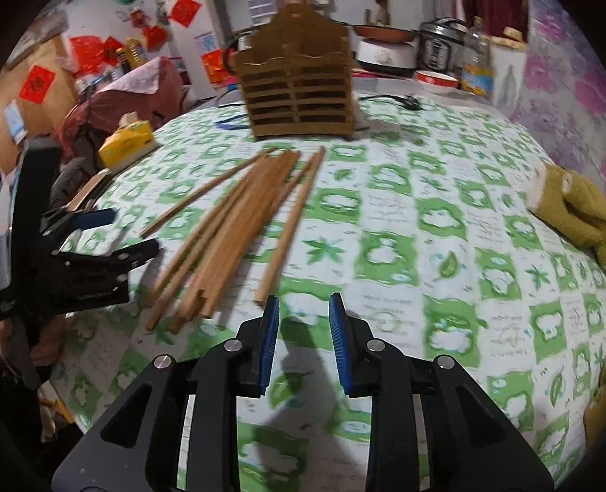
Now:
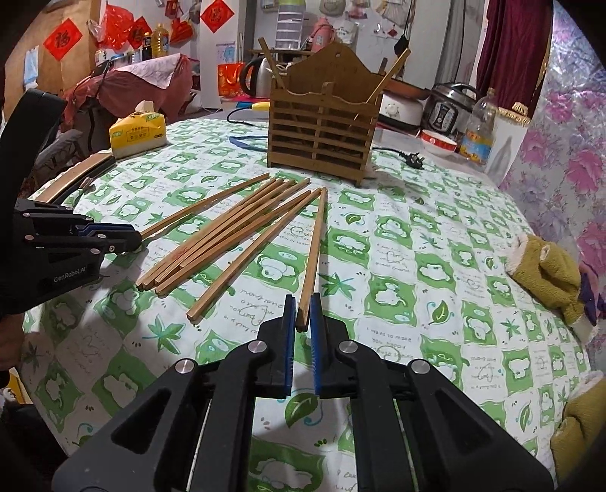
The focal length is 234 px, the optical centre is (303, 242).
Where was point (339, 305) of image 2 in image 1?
[325, 272]
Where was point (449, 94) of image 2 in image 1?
[437, 30]
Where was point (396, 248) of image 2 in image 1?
[392, 198]
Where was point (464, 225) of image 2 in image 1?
[473, 161]
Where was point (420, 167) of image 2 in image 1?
[419, 107]
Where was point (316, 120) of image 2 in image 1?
[287, 83]
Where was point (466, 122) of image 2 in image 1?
[461, 56]
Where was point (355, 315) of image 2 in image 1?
[343, 280]
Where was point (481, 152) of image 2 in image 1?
[484, 84]
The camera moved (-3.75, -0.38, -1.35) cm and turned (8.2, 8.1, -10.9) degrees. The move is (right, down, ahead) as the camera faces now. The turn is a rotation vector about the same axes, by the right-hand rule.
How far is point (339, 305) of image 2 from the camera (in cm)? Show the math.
Match in image 1: (325, 272)
Lens distortion: small
Corrected for the turn = (325, 272) rotated by (-8.2, -8.1, 10.9) degrees = (283, 307)
Disparity in x = 283 - 339 = -56 px
Pixels from centre = 283 - 303 = -20 px
Depth = (focal length * move right - pixels from centre * move ahead) / disparity = (234 * (-3.75) - (-20) * (-1.35)) / (-56) = (-877.5 - 27) / (-56) = -904.5 / (-56) = 16.2 cm
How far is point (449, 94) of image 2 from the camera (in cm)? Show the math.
Match in image 1: (437, 30)
Lens distortion: too large to triangulate
Depth by eye ~ 62.0 cm
